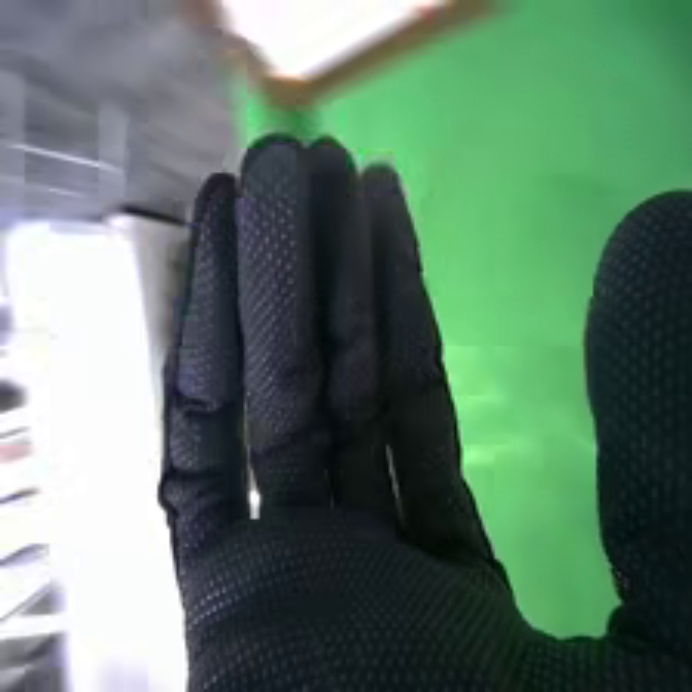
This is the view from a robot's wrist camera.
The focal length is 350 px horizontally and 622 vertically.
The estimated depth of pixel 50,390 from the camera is 263.3 cm.
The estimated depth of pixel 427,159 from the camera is 117.6 cm.
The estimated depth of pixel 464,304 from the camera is 115.6 cm.
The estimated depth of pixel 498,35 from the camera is 107.5 cm.
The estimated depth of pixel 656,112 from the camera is 100.6 cm.
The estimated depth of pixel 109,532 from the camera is 264.2 cm.
